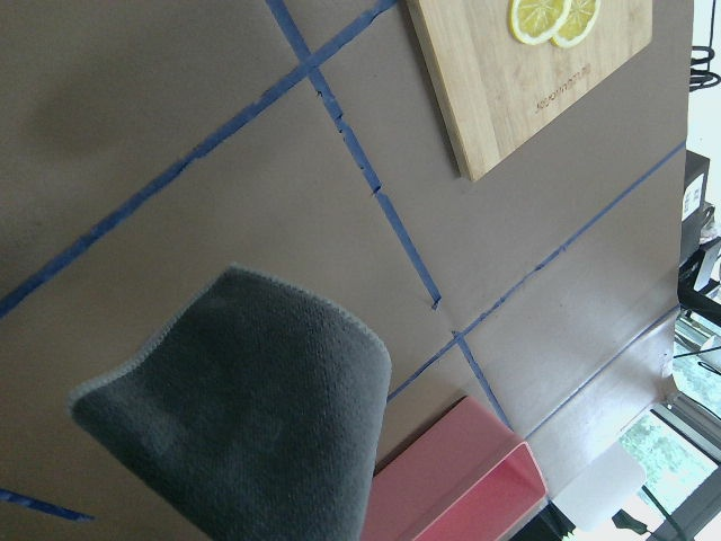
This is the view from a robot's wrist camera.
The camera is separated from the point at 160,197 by 14.2 inches.
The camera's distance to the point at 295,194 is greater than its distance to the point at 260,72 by 2.5 inches.
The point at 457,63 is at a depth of 16.2 inches.
